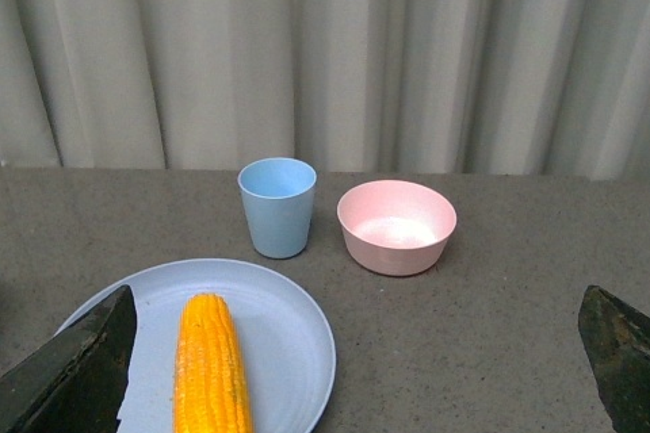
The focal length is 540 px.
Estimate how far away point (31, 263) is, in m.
0.557
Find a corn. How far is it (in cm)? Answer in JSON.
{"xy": [214, 390], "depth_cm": 35.8}
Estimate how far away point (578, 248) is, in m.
0.570
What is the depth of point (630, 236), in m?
0.586
